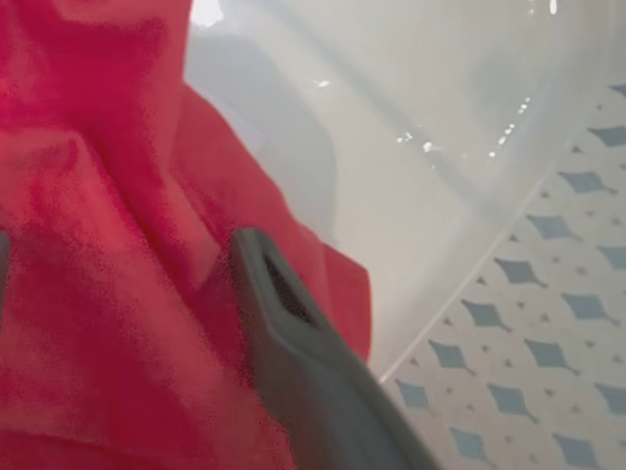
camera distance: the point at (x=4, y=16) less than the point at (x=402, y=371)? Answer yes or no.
yes
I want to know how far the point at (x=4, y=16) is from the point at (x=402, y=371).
I'd say 116 mm.
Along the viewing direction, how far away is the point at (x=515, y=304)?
About 141 mm.
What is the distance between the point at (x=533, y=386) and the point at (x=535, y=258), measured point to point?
Estimated: 28 mm.
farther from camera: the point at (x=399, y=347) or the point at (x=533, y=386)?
My answer is the point at (x=399, y=347).
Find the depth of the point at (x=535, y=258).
The camera is 143 mm from the point at (x=535, y=258).
